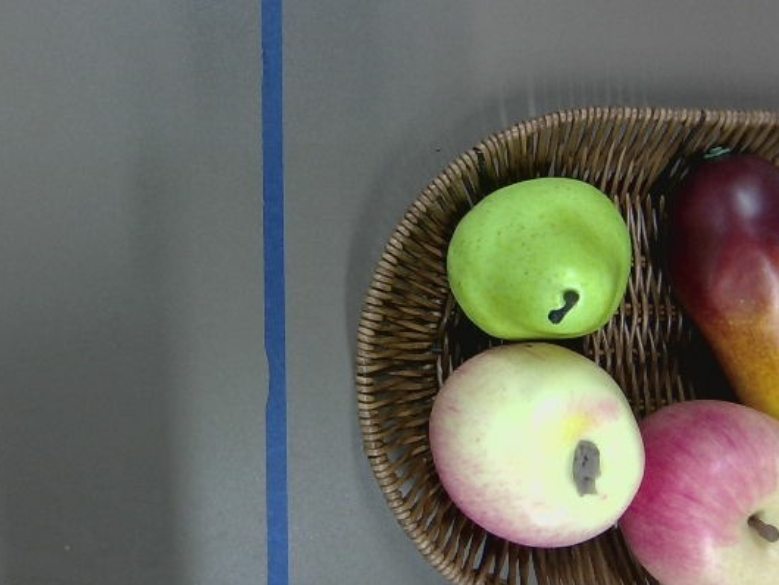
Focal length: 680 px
To sit at the horizontal centre of the frame, the wicker basket @ (631, 153) should move left.
camera-frame move from the green pear @ (540, 250) to the wicker basket @ (631, 153): 6.0 centimeters to the right, 4.4 centimeters up and 5.1 centimeters forward
